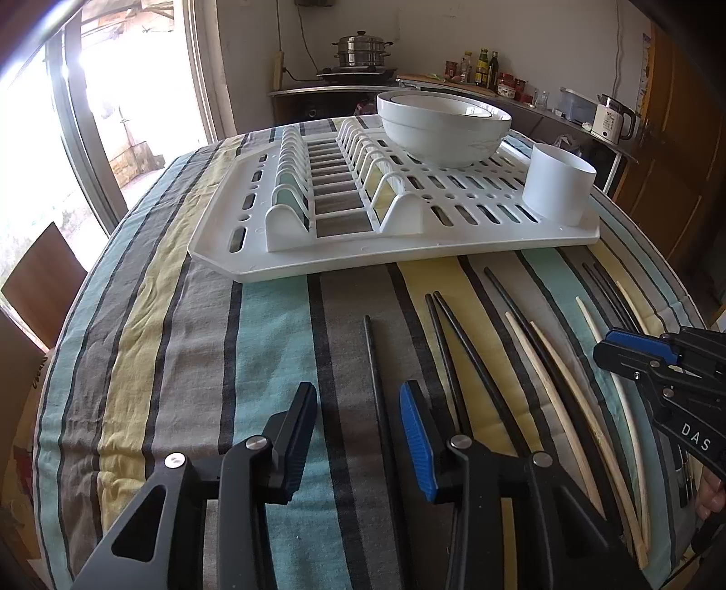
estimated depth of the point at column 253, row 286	17.2 centimetres.
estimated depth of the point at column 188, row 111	88.8 centimetres.
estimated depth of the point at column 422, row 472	7.6 centimetres.
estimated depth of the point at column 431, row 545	8.5 centimetres.
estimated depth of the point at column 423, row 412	9.4 centimetres.
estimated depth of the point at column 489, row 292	16.7 centimetres.
